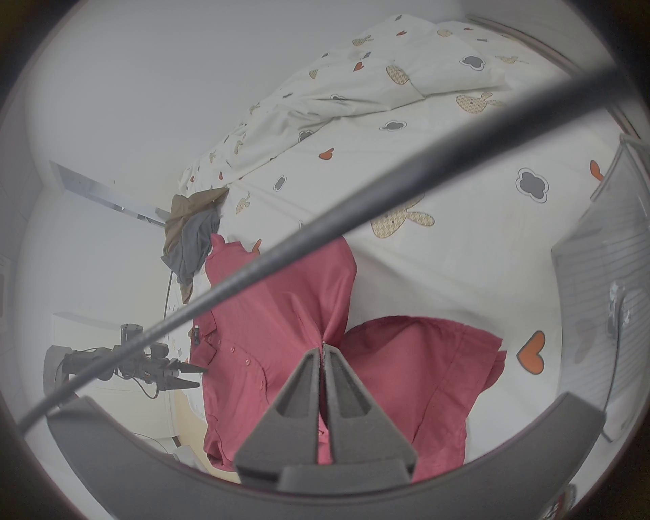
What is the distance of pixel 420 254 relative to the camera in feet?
0.602

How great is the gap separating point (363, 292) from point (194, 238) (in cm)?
60.4

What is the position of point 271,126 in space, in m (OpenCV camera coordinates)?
(-0.150, -0.381, 0.415)

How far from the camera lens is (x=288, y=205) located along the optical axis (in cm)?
35.2

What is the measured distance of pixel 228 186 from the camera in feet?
2.151

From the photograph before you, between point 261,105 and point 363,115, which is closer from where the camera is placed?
point 363,115

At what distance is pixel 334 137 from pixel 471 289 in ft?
1.215

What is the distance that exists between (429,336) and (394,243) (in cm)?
11.5

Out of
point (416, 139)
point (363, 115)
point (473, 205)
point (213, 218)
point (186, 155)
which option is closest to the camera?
point (473, 205)

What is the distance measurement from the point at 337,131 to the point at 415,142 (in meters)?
0.191

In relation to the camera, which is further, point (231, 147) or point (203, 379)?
point (231, 147)

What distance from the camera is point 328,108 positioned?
315mm

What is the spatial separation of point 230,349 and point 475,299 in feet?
1.334

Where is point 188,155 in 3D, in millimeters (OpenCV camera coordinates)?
(-973, -752, 940)

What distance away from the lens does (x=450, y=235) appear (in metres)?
0.168

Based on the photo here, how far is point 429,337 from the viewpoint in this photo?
0.126 metres

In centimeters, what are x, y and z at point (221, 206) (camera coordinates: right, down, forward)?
(-41.6, -22.0, 63.6)

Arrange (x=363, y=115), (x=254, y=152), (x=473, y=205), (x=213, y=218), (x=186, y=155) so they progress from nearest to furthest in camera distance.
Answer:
(x=473, y=205)
(x=363, y=115)
(x=254, y=152)
(x=213, y=218)
(x=186, y=155)

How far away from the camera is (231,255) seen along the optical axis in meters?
0.316

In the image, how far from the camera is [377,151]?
0.255 m

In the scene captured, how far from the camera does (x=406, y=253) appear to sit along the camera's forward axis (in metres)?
0.194

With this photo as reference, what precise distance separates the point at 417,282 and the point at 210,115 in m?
1.238
